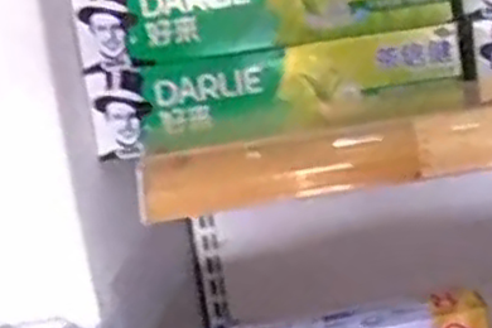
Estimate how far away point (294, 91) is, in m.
0.52
